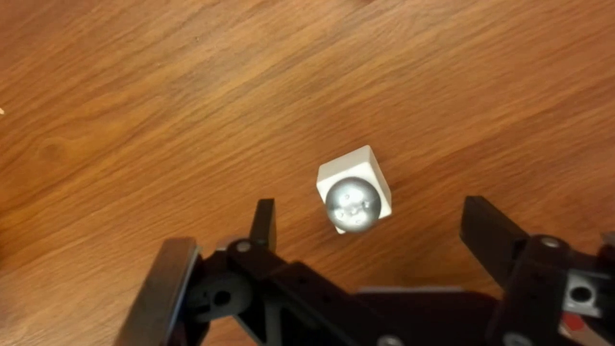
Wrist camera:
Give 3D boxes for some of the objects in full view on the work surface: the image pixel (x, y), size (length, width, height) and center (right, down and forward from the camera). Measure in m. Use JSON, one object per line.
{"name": "white block", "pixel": [362, 163], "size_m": [0.036, 0.035, 0.053], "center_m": [0.029, 0.006, 0.214]}

